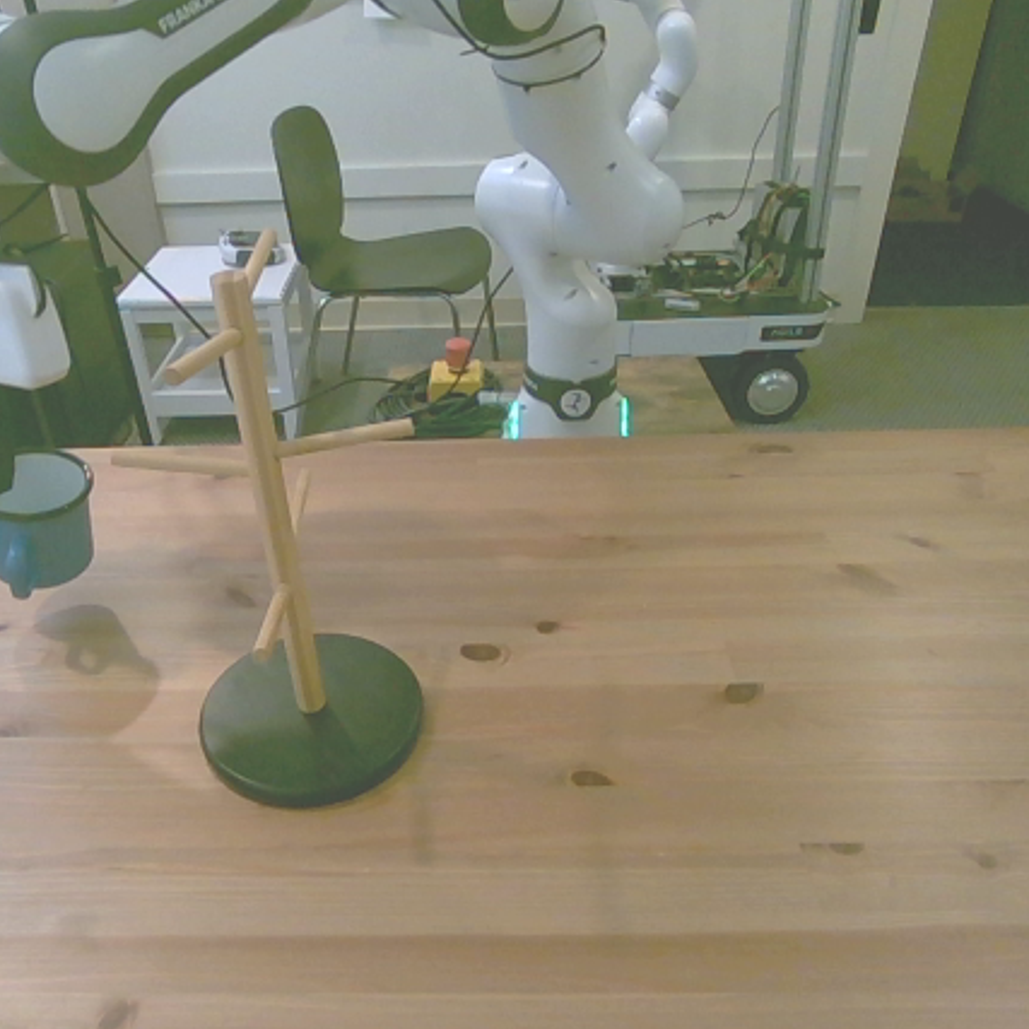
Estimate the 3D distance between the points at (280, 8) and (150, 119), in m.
0.126
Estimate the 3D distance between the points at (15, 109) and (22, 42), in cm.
3.7
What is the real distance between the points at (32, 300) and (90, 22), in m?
0.173
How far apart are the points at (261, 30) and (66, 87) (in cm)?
14.8
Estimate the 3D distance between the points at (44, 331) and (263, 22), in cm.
25.4
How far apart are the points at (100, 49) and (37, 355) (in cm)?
19.6
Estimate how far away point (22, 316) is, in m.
0.612
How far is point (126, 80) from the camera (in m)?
0.568
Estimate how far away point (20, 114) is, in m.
0.546
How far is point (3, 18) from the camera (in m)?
0.613
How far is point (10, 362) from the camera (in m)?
0.627
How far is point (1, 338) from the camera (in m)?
0.622
